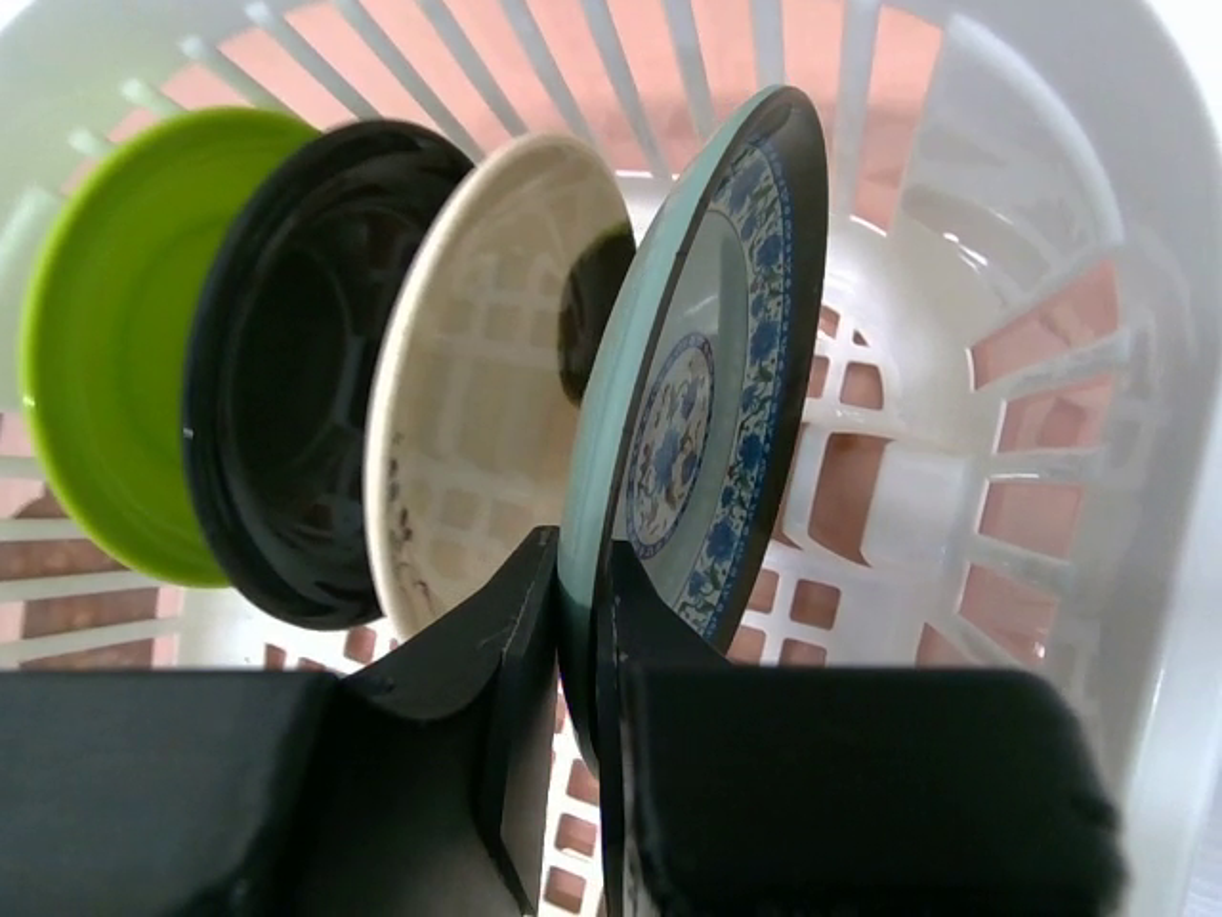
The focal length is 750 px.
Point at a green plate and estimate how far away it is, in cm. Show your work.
Position in the image: (134, 243)
Edges: (103, 548), (192, 114)
Size in pixels = √((192 - 103)² + (548 - 114)²) = 443 px
Real size ≈ 11.9 cm
Depth = focal length × real size / size in pixels = 750 × 11.9 / 443 = 20.1 cm
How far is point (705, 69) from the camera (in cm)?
19.7
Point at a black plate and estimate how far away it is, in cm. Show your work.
Position in the image: (312, 262)
Edges: (259, 606), (356, 124)
Size in pixels = √((356 - 259)² + (606 - 124)²) = 492 px
Real size ≈ 12.5 cm
Depth = focal length × real size / size in pixels = 750 × 12.5 / 492 = 19.1 cm
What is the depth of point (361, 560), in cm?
23.0
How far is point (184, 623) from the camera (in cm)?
31.8
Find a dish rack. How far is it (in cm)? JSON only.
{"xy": [1003, 501], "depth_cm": 18.3}
